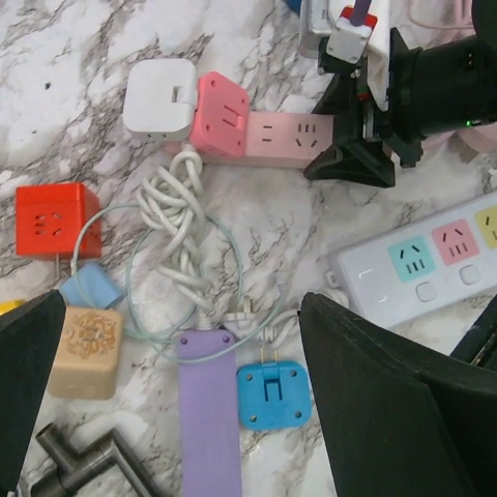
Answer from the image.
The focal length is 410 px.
Query: Which way would a fan aimed from the beige square plug at the blue cube socket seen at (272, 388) push the air, right or left as seen by the camera?
[a] right
[b] left
Result: a
Query: Which way would a fan aimed from the beige square plug at the blue cube socket push the air, left or right as seen by the camera?
[a] left
[b] right
Result: b
